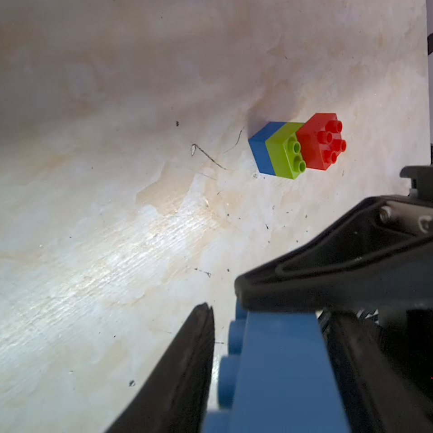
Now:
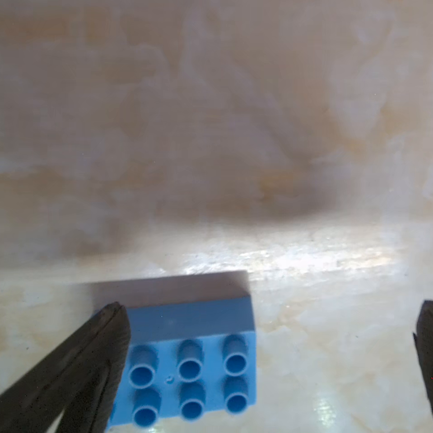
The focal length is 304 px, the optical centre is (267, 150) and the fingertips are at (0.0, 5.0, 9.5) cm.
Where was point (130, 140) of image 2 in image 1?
out of view
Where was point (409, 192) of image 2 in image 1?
[58, 97]
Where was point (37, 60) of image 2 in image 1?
out of view
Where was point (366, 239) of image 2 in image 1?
[34, 152]
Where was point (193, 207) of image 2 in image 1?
out of view
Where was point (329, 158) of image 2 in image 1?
out of view
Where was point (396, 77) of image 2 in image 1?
out of view
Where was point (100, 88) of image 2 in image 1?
out of view
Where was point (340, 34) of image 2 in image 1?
out of view
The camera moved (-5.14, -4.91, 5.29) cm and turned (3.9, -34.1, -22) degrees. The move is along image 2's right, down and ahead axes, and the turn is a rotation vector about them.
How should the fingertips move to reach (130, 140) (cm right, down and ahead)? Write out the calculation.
In image 1: out of view, so can't triangulate
Estimated depth: about 11.1 cm
Right of the camera = (x - centre x) * depth / focal length = (130 - 267) * 11.1 / 304 = -5.0 cm
Down from the camera = (y - centre y) * depth / focal length = (140 - 150) * 11.1 / 304 = -0.4 cm
Offset = (right, down, depth) - fingertips = (-5.0, -0.4, 11.1) - (0.0, 5.0, 9.5) = (-5.0, -5.4, 1.6) cm
Between the fingers? no
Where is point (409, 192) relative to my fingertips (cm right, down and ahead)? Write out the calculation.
In image 1: (58, 97)
Lens distortion: small
Without the rotation = (58, 97) rotated by (-3.9, 34.1, 22) degrees = (286, 95)
Parallax in x = 286 - 409 = -123 px
Pixels from centre = 286 - 267 = 19 px
Depth = (focal length * move right - pixels from centre * move ahead) / parallax = (304 * (-5.14) - 19 * 5.29) / (-123) = (-1562.56 - 100.51) / (-123) = -1663.07 / (-123) = 13.5 cm
Right of the camera: about 6.3 cm
Down from the camera: about 1.7 cm
Offset = (right, down, depth) - fingertips = (6.3, 1.7, 13.5) - (0.0, 5.0, 9.5) = (6.3, -3.3, 4.0) cm
Between the fingers? no
